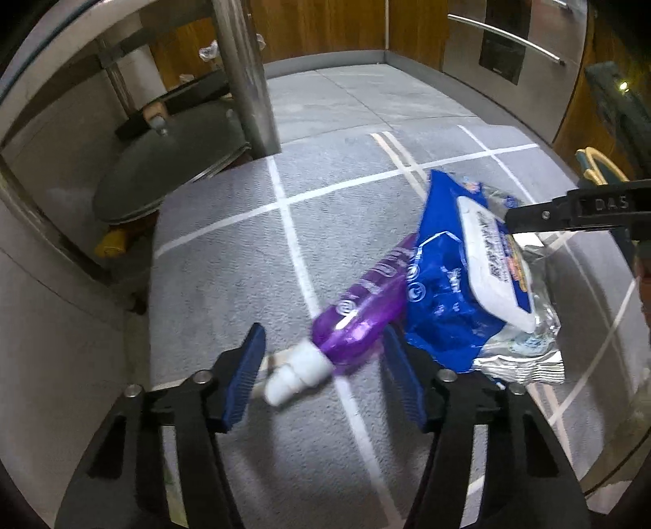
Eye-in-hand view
Estimate the distance from the camera to the spot at (400, 131).
24.9 centimetres.
Relative to the camera, is the white cap seen at (293, 374) nearer than the large pan lid seen at (171, 167)? True or false?
True.
How far is the purple bottle seen at (361, 313) from where the picture was taken?
12.5 centimetres.
What's the distance from my viewpoint to the grey lined mat seen at (228, 252)?
17.9 centimetres.
